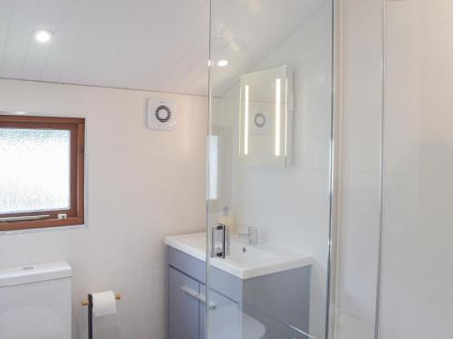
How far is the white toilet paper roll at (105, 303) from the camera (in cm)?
226.8
